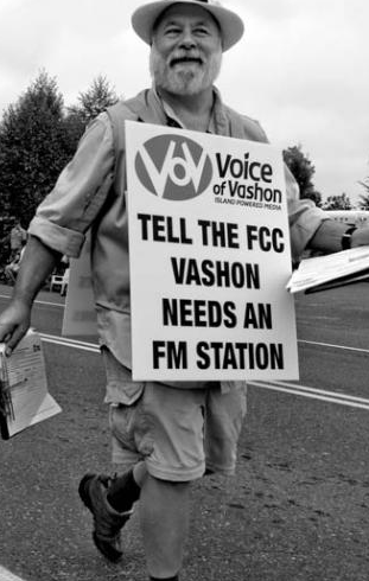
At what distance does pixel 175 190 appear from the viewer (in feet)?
8.80

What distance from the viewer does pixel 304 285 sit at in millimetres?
2625

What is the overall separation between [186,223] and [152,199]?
132 millimetres

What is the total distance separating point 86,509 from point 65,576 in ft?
2.62

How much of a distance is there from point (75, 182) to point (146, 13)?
594 mm

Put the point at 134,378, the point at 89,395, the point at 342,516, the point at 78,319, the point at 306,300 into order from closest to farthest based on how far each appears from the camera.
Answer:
the point at 134,378 → the point at 78,319 → the point at 342,516 → the point at 89,395 → the point at 306,300

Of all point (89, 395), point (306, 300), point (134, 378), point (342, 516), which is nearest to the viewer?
point (134, 378)

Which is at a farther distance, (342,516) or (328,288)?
(342,516)

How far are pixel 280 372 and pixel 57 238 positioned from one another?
2.68 ft

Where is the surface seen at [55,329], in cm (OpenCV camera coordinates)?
(-167, 50, 1125)

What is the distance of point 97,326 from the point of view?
9.52 ft

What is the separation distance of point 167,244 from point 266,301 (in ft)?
1.24

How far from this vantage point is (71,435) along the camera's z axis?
5.34 meters

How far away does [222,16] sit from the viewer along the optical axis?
2.78 metres

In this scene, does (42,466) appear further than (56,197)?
Yes

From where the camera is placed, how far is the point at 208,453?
276 centimetres

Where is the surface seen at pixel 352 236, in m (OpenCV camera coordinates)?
(0.56, -0.18, 2.89)

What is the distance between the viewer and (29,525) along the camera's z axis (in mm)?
3683

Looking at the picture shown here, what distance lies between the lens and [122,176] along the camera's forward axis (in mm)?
2687

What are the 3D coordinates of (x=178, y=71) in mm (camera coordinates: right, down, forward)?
(-18, -682, 2739)

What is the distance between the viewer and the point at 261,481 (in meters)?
4.45

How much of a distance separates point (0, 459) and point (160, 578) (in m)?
2.33
